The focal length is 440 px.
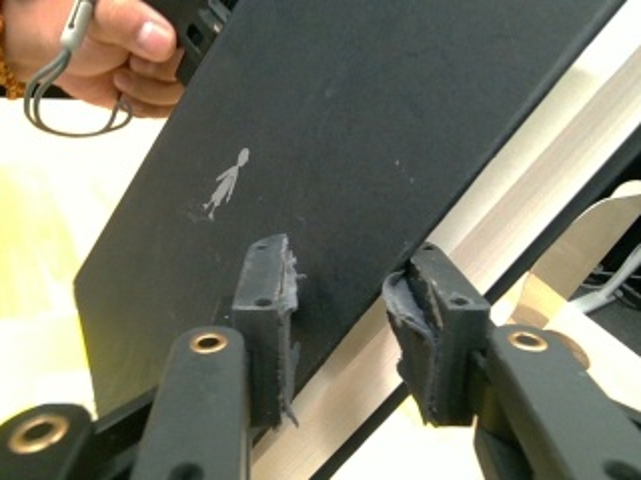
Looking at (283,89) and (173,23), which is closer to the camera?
(283,89)

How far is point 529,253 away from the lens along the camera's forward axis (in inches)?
4.86

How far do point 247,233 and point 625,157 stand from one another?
0.365 ft

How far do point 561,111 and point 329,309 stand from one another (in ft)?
0.252

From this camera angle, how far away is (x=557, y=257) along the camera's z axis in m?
0.289

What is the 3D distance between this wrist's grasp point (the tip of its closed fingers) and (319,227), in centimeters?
2.4

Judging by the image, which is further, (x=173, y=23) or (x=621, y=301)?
(x=621, y=301)

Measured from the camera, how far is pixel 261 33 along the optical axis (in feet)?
0.591

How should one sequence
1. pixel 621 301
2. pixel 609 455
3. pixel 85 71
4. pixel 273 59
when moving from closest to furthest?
pixel 609 455, pixel 273 59, pixel 85 71, pixel 621 301

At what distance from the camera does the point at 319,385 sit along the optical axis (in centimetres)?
12.6

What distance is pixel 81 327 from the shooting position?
213mm

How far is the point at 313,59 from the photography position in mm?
155

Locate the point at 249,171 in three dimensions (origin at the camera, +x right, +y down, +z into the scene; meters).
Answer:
(-0.027, -0.026, 0.162)

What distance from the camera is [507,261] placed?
0.125m

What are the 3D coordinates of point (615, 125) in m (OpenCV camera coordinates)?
(0.075, -0.029, 0.113)

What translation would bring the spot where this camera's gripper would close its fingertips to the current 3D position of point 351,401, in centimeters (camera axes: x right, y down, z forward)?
(0.5, 4.2, 1.8)

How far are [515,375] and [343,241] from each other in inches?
2.76

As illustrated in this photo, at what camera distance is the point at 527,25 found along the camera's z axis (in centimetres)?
10.8

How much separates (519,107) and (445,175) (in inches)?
0.90

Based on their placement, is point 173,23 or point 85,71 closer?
point 173,23

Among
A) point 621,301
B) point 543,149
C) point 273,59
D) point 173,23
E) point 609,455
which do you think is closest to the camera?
point 609,455

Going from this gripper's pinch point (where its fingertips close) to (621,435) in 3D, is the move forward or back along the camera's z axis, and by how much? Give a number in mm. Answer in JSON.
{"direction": "back", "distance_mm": 61}

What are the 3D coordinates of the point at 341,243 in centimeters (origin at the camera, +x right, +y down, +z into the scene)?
(0.6, 0.1, 12.7)

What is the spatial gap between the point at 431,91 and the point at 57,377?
7.57 inches

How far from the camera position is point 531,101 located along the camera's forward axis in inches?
4.08

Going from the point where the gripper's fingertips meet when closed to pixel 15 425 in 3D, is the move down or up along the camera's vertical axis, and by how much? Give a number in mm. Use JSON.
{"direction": "down", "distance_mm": 17}

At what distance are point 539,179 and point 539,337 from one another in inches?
2.24
